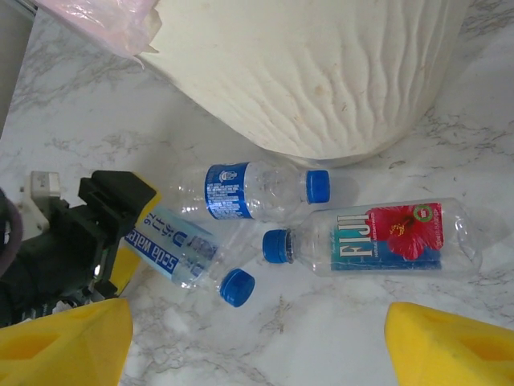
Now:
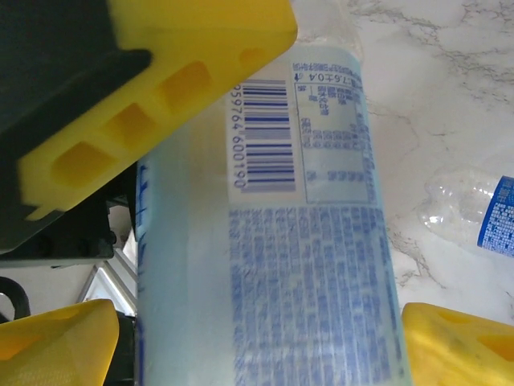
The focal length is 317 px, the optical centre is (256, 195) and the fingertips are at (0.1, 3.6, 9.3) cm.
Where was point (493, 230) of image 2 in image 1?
[212, 203]
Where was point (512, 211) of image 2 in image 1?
[217, 186]
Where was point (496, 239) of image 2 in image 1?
[217, 208]
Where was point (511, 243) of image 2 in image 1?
[225, 208]
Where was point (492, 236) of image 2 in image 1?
[214, 208]
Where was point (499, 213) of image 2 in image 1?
[210, 190]
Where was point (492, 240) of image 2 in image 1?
[216, 211]
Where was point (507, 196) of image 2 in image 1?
[212, 177]
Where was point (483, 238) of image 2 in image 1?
[211, 211]
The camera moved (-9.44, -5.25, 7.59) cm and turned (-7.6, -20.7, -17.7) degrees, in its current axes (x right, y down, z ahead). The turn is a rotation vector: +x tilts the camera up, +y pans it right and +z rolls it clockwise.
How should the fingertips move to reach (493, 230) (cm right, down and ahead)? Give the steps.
Same point in image 1: (212, 203)
Lens distortion: small
Without the rotation = (212, 203) rotated by (7.6, 20.7, 17.7) degrees = (333, 165)
Parallax in x = 333 - 493 = -160 px
Pixels from centre = 333 - 256 = 77 px
Depth = (focal length * move right - pixels from centre * move ahead) / parallax = (317 * (-9.44) - 77 * 7.59) / (-160) = (-2992.48 - 584.43) / (-160) = -3576.91 / (-160) = 22.4 cm
Right of the camera ~ 17.0 cm
Down from the camera ~ 2.5 cm
Offset = (right, down, depth) - fingertips = (17.0, 2.5, 22.4) - (0.1, 3.6, 9.3) = (16.9, -1.1, 13.1) cm
Between the fingers? no
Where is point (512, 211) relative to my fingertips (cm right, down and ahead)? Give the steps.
Same point in image 1: (217, 186)
Lens distortion: small
Without the rotation = (217, 186) rotated by (7.6, 20.7, 17.7) degrees = (343, 149)
Parallax in x = 343 - 512 = -169 px
Pixels from centre = 343 - 256 = 87 px
Depth = (focal length * move right - pixels from centre * move ahead) / parallax = (317 * (-9.44) - 87 * 7.59) / (-169) = (-2992.48 - 660.33) / (-169) = -3652.81 / (-169) = 21.6 cm
Right of the camera ~ 17.7 cm
Down from the camera ~ 1.1 cm
Offset = (right, down, depth) - fingertips = (17.7, 1.1, 21.6) - (0.1, 3.6, 9.3) = (17.6, -2.5, 12.3) cm
Between the fingers? no
